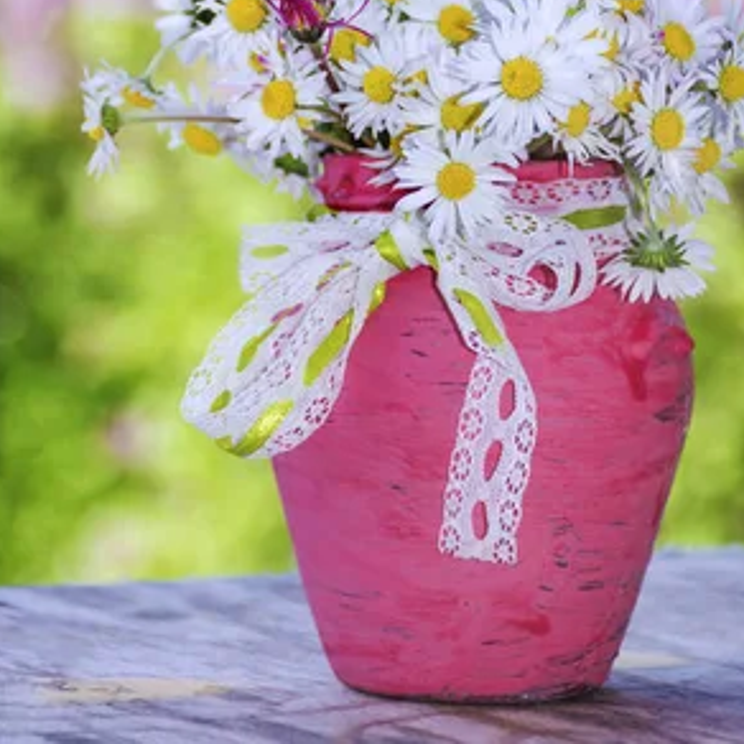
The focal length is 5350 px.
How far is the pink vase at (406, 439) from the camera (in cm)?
112.5
